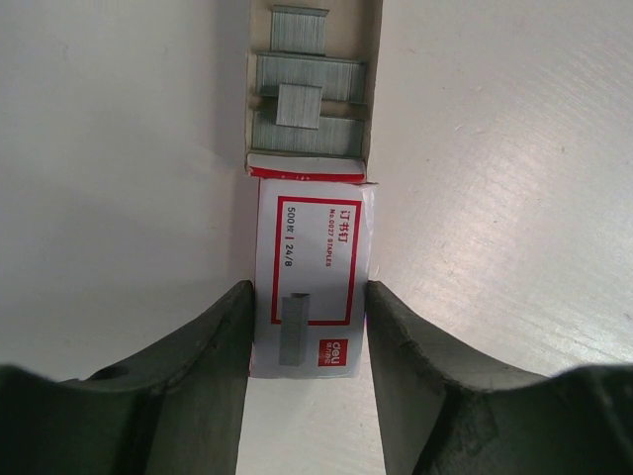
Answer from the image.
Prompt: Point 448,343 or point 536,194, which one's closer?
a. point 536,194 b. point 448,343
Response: b

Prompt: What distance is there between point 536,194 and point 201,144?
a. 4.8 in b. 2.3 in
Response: a

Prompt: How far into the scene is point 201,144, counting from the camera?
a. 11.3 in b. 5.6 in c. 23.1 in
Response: b

